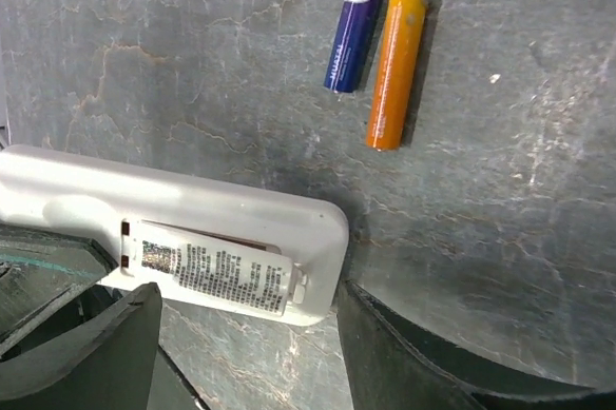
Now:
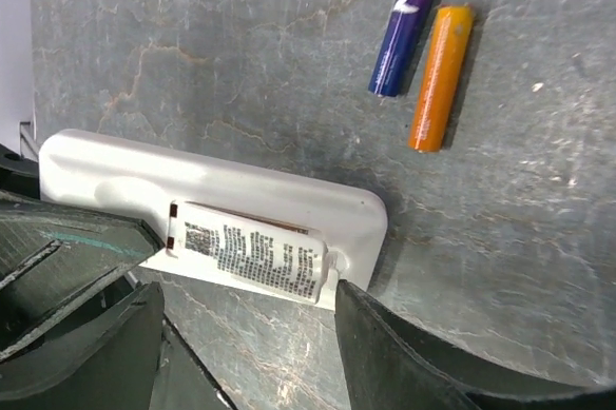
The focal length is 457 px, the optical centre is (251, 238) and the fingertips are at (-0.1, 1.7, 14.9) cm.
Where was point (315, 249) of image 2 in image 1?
[284, 267]
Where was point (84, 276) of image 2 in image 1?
[38, 298]
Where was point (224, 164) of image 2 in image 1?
[175, 179]
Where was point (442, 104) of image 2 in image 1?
[398, 100]
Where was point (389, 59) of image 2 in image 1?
[343, 53]
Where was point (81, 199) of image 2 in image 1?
[30, 219]
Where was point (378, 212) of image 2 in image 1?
[337, 225]
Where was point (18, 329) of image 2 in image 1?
out of view
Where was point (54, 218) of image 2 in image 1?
[0, 240]
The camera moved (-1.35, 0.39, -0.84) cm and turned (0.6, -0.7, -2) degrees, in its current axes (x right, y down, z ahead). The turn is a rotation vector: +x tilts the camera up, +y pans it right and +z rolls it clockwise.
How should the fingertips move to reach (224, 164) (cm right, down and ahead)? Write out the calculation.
In image 1: (175, 179)
Lens distortion: small
Corrected for the turn = (175, 179) rotated by (-0.6, 0.7, 2) degrees = (183, 181)
Parallax in x = 183 - 224 = -41 px
Pixels from centre = 183 - 251 = -68 px
Depth = (focal length * move right - pixels from centre * move ahead) / parallax = (457 * (-1.35) - (-68) * (-0.84)) / (-41) = (-616.95 - 57.12) / (-41) = -674.07 / (-41) = 16.4 cm
Right of the camera = (x - centre x) * depth / focal length = (224 - 251) * 16.4 / 457 = -1.0 cm
Down from the camera = (y - centre y) * depth / focal length = (164 - 238) * 16.4 / 457 = -2.7 cm
From the fingertips = (right, down, depth) - fingertips = (-1.0, -2.7, 16.4) - (-0.1, 1.7, 14.9) = (-0.9, -4.4, 1.5) cm
Between the fingers? no
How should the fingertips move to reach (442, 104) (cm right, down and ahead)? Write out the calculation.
In image 1: (398, 100)
Lens distortion: small
Corrected for the turn = (398, 100) rotated by (-0.6, 0.7, 2) degrees = (408, 110)
Parallax in x = 408 - 442 = -34 px
Pixels from centre = 408 - 251 = 157 px
Depth = (focal length * move right - pixels from centre * move ahead) / parallax = (457 * (-1.35) - 157 * (-0.84)) / (-34) = (-616.95 - (-131.88)) / (-34) = -485.07 / (-34) = 14.3 cm
Right of the camera = (x - centre x) * depth / focal length = (442 - 251) * 14.3 / 457 = 6.0 cm
Down from the camera = (y - centre y) * depth / focal length = (104 - 238) * 14.3 / 457 = -4.2 cm
From the fingertips = (right, down, depth) - fingertips = (6.0, -4.2, 14.3) - (-0.1, 1.7, 14.9) = (6.1, -5.9, -0.6) cm
Between the fingers? no
